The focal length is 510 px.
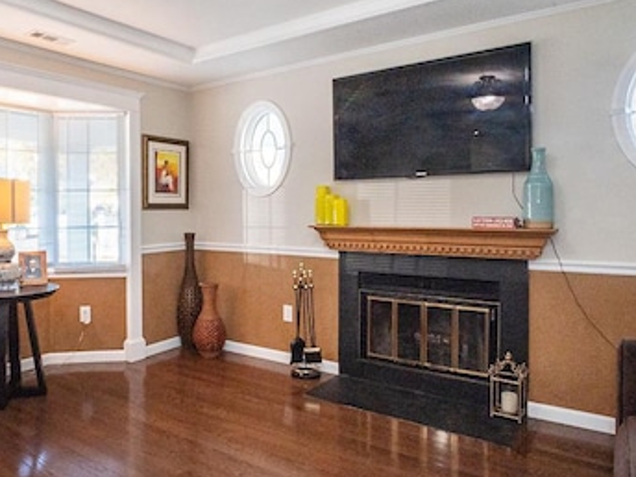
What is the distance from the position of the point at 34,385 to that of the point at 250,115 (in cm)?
271

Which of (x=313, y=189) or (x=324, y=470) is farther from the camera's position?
(x=313, y=189)

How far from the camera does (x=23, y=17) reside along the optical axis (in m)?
2.75

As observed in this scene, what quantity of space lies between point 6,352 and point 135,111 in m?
2.15

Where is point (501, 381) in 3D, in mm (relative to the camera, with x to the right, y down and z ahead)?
(1051, 843, 3364)

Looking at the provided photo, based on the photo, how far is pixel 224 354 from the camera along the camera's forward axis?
445 centimetres

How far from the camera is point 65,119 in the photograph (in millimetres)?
3865

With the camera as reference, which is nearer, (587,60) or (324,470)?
(324,470)

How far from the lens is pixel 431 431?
10.2 ft

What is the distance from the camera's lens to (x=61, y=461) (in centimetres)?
241

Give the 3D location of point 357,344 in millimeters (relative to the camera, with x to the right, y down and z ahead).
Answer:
(252, 771, 3923)

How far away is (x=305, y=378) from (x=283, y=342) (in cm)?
49

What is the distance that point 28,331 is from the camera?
11.0 feet

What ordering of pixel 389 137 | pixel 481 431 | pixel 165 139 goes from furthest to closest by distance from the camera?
pixel 165 139, pixel 389 137, pixel 481 431

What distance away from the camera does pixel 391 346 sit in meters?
3.87

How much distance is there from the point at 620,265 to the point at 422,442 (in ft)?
4.78

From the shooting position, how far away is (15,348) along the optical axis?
10.2ft

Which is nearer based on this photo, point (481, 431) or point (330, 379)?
point (481, 431)

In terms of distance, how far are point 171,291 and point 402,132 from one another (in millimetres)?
2408

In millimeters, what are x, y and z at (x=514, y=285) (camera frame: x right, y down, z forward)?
(1154, 274, 3416)

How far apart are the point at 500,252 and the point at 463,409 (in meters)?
1.00

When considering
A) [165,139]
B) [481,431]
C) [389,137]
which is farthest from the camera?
[165,139]

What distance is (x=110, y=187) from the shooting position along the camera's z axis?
405cm
